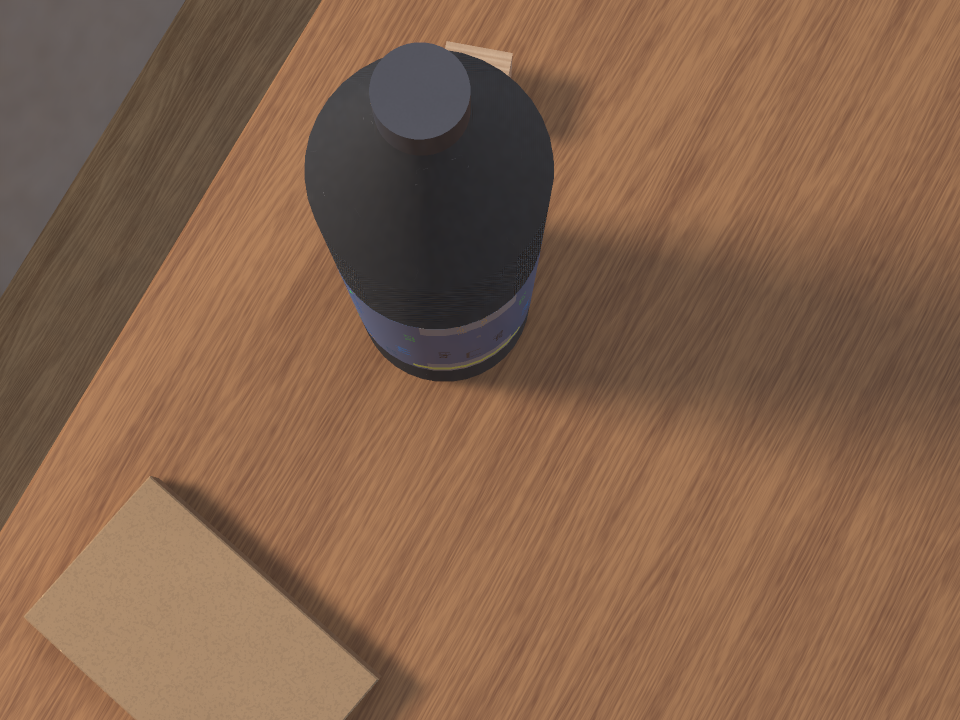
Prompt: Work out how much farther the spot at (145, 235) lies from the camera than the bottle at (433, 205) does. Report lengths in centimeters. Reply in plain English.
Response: 102.2 cm behind.

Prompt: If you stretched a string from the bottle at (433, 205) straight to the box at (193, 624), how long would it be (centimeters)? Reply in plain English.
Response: Estimated: 31.3 cm.

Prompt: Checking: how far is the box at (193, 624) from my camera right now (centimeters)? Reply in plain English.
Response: Roughly 66.7 cm.

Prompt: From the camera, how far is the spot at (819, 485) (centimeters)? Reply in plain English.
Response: I'd say 69.8 cm.

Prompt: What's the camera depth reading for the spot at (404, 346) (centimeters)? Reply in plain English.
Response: It's about 61.3 cm away.

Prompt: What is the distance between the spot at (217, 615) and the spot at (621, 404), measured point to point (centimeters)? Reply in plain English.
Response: 22.8 cm

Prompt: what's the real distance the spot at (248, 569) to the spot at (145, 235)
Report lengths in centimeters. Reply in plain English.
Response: About 86.2 cm.

